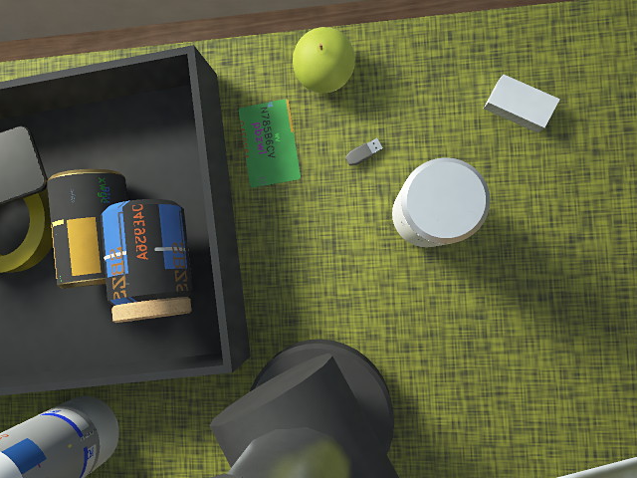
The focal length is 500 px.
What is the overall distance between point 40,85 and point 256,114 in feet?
0.698

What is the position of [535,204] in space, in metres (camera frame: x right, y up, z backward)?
(0.210, 0.033, -0.501)

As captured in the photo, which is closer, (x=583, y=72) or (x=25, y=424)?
(x=25, y=424)

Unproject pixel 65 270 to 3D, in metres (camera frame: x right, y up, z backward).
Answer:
(-0.238, -0.029, -0.461)

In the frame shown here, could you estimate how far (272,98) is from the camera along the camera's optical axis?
1.732 feet

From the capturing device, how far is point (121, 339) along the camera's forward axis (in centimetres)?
52.8

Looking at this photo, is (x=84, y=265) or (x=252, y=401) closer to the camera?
(x=252, y=401)

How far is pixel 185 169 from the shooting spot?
20.85 inches

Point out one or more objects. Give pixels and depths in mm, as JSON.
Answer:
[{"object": "can", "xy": [82, 222], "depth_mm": 461}, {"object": "card", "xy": [269, 143], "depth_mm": 525}, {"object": "block", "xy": [522, 104], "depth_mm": 487}]

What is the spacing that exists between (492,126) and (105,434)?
495mm

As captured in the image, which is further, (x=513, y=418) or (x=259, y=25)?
(x=259, y=25)

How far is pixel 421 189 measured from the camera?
390mm

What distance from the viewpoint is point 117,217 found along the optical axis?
1.396ft

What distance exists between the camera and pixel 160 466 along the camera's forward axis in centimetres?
52.2

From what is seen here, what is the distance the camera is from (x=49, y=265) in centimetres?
53.9

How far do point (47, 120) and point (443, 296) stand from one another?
466 millimetres

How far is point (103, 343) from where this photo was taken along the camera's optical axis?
53.0 centimetres

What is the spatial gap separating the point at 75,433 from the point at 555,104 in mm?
543
